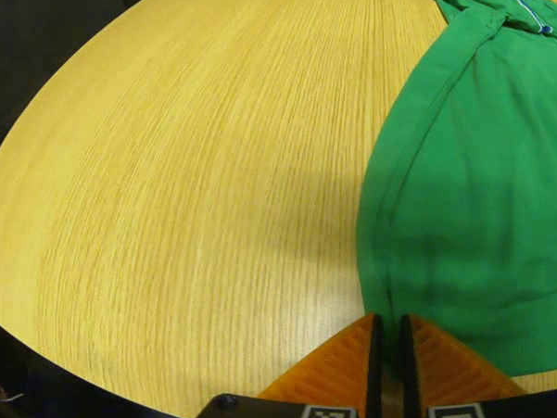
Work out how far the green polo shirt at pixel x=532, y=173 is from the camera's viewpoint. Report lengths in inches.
That's 5.1 inches.
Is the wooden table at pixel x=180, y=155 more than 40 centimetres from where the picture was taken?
no
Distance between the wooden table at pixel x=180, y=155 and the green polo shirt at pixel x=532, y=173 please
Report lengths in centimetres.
About 23.3 centimetres.
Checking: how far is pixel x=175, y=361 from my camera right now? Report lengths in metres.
It's 0.142 metres away.
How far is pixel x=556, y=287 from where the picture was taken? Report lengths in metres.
0.101 metres.
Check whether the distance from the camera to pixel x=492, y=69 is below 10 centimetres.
no
